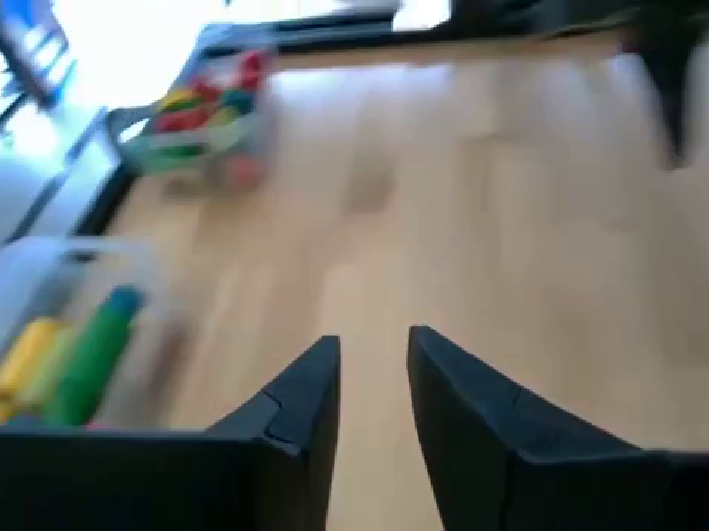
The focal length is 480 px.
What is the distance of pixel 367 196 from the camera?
0.455 m

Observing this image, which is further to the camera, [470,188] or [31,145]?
[31,145]

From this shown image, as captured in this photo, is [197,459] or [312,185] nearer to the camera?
[197,459]

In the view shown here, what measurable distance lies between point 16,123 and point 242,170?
2658 mm

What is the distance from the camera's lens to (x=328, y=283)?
398 mm

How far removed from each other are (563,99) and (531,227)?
0.599 ft

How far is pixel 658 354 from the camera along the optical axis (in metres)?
0.330

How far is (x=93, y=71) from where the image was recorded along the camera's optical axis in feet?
8.729

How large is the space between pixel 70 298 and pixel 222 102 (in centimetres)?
23.5

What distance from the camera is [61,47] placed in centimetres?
260.9

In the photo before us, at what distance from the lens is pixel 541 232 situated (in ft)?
1.328

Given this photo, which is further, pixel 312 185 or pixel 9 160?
pixel 9 160

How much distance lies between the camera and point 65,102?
248.8 centimetres

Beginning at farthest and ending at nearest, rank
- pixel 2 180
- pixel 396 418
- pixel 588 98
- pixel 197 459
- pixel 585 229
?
pixel 2 180, pixel 588 98, pixel 585 229, pixel 396 418, pixel 197 459

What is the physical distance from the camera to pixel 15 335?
0.369 m

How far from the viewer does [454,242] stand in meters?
0.409

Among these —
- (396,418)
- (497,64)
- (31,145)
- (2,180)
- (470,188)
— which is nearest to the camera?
(396,418)

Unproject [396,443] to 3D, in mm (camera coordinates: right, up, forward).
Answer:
(27, -116, 312)

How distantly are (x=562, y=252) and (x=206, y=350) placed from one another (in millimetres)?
291

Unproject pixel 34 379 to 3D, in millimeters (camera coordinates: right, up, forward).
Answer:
(-236, -85, 331)

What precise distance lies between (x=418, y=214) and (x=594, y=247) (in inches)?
5.55

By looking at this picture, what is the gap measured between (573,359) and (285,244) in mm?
246

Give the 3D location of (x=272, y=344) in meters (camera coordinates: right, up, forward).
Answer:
(-0.065, -0.062, 0.368)
